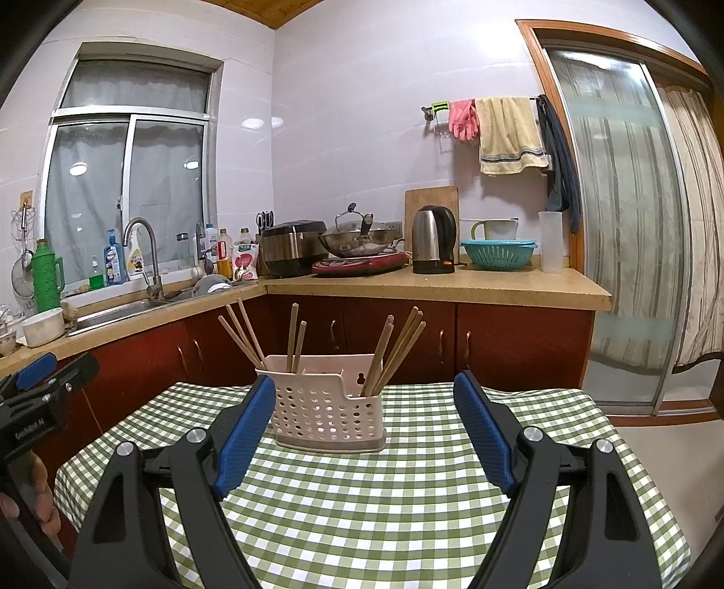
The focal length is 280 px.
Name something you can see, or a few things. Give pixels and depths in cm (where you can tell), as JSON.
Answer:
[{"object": "sliding glass door", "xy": [624, 227]}, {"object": "green checked tablecloth", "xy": [384, 499], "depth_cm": 29.4}, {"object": "pale perforated utensil holder", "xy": [328, 406], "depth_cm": 37.6}]

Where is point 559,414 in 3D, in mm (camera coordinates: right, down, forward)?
(359, 199, 389)

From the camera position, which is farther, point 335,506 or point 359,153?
point 359,153

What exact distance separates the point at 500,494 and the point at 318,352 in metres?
0.794

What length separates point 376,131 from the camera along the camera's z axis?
123.0cm

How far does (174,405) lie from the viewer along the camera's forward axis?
1.689 ft

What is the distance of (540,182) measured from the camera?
2.958 ft

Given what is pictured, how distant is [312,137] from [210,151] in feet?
2.133

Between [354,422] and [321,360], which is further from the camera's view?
[321,360]

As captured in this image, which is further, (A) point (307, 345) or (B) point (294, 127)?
(B) point (294, 127)

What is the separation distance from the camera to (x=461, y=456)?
352mm

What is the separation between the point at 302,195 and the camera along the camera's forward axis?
157.4cm

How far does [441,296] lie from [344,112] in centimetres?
126.6

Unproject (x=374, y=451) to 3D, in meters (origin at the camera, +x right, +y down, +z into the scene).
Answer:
(0.016, 0.224, 0.389)

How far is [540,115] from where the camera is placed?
75.5 centimetres

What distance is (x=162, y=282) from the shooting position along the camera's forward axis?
1.110 m

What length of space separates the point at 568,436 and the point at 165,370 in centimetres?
101.8

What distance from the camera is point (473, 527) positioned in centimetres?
22.5
